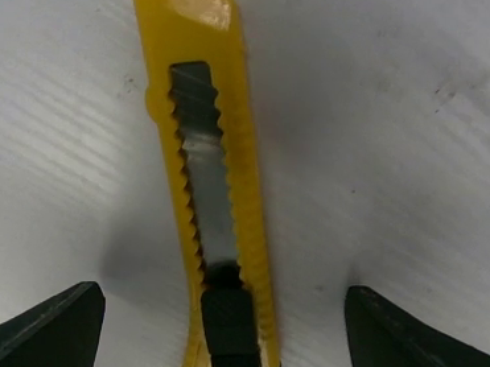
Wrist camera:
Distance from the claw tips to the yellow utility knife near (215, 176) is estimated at 0.04 m.
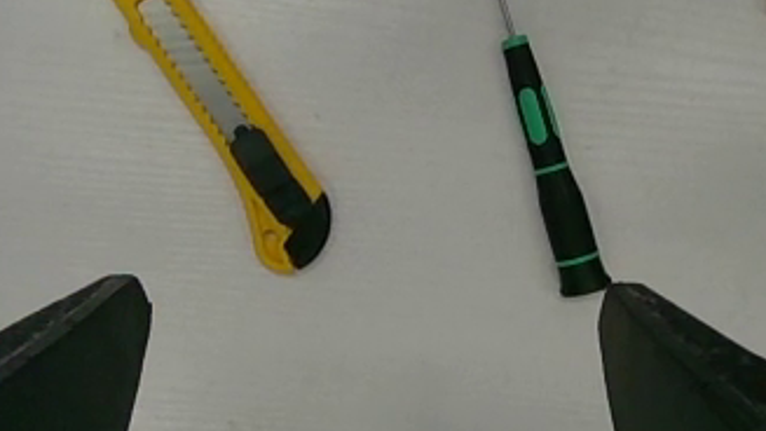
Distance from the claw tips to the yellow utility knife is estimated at 0.19 m.
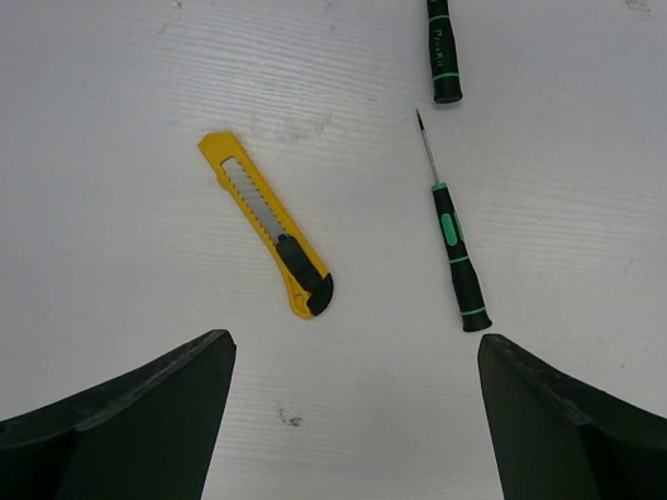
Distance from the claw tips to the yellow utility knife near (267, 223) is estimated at 0.18 m.
